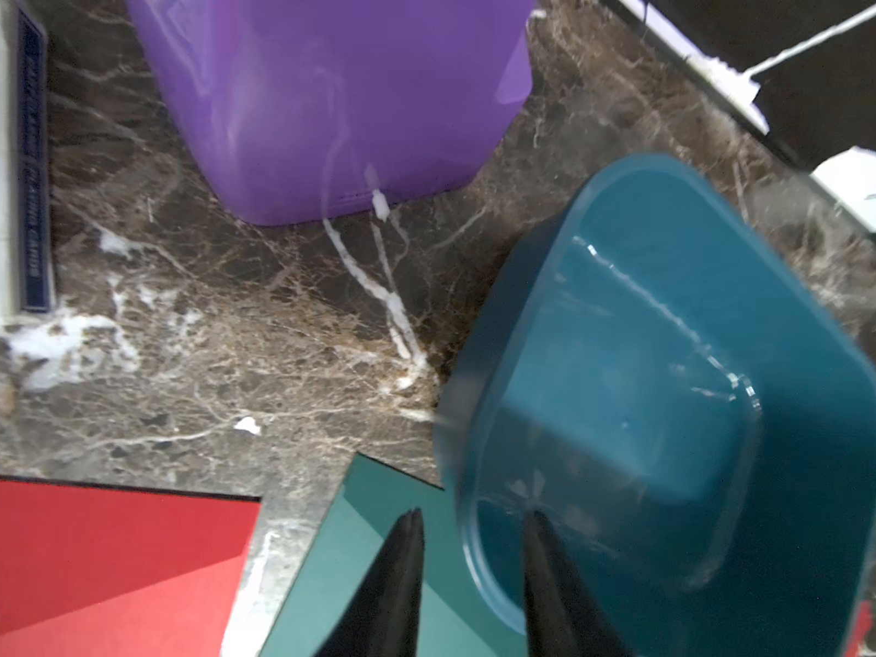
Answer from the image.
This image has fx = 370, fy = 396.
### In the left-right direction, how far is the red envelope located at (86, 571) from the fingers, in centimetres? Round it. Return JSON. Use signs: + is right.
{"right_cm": -13}

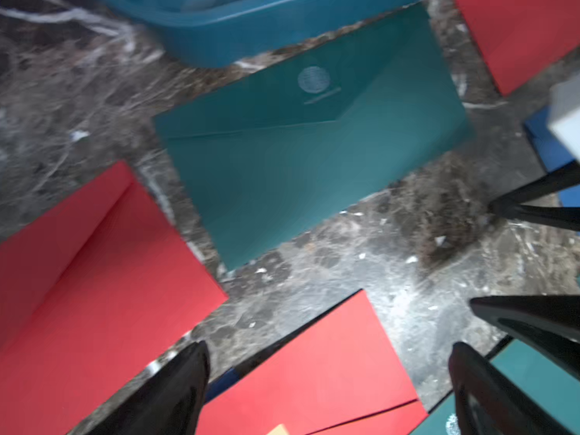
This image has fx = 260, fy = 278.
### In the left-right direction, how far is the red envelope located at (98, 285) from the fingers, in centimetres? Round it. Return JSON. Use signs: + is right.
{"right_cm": -14}

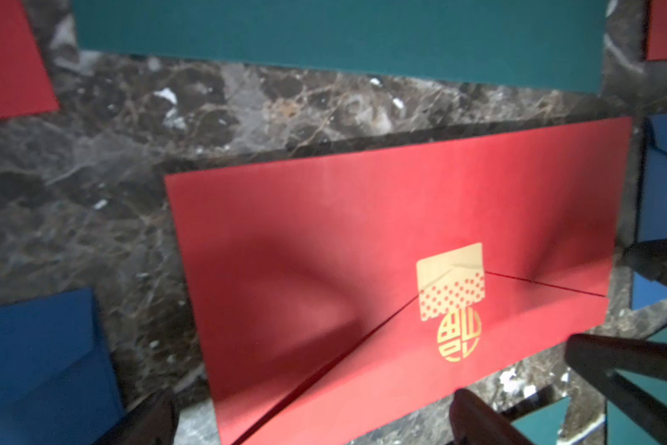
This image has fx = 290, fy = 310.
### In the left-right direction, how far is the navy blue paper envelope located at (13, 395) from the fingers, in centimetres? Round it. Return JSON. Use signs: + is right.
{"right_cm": -8}

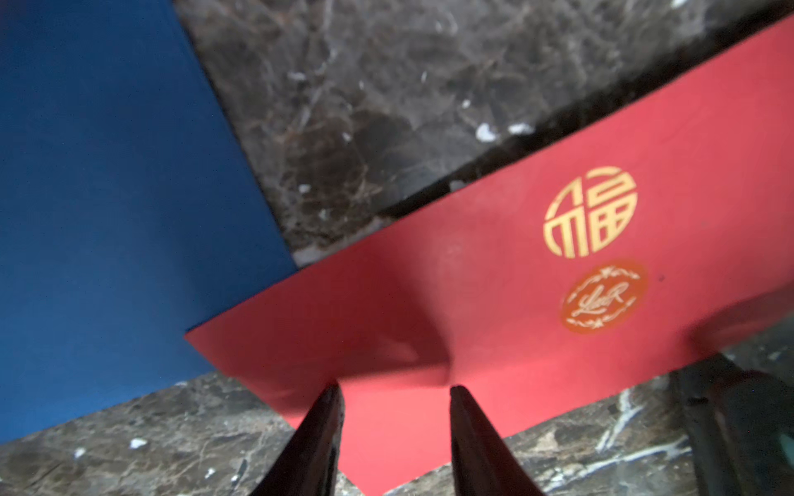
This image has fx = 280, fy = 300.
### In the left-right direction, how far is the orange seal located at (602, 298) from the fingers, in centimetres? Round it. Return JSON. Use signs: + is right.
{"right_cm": 7}

